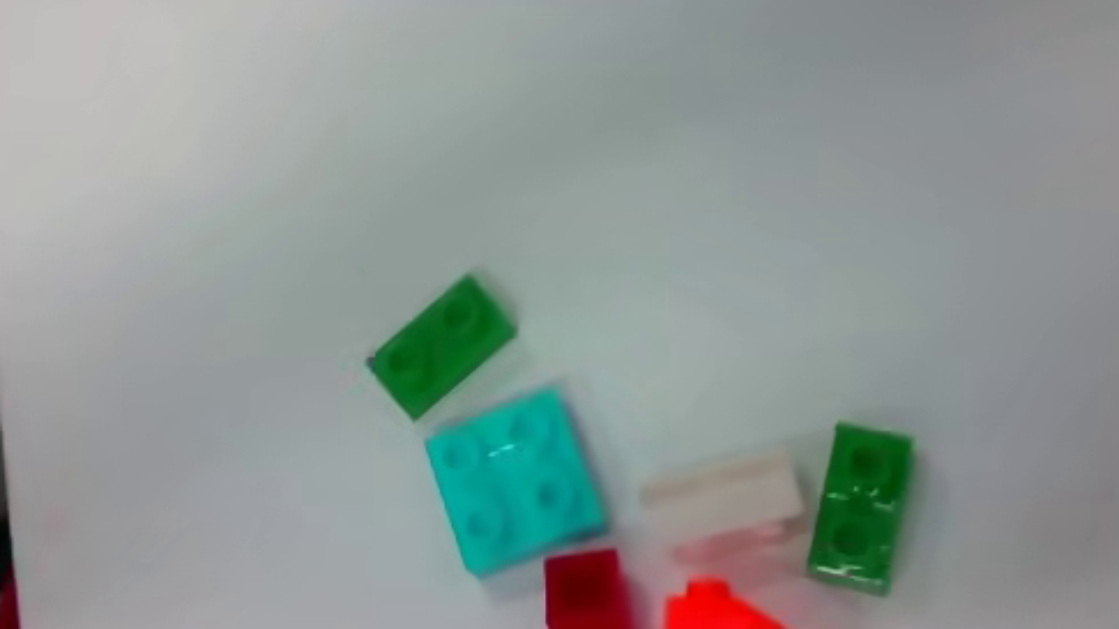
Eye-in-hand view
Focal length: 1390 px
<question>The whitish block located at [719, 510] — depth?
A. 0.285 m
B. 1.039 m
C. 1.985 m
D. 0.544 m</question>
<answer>A</answer>
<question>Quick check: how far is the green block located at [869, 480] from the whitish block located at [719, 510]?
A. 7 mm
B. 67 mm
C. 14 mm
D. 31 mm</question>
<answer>D</answer>
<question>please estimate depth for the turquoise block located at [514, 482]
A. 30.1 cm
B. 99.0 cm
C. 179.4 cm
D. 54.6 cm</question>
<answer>A</answer>
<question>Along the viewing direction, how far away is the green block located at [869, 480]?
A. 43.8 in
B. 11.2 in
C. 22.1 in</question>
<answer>B</answer>
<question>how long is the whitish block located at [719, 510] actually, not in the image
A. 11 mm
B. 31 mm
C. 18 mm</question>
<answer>B</answer>
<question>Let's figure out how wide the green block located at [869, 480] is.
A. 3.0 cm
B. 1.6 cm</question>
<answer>B</answer>
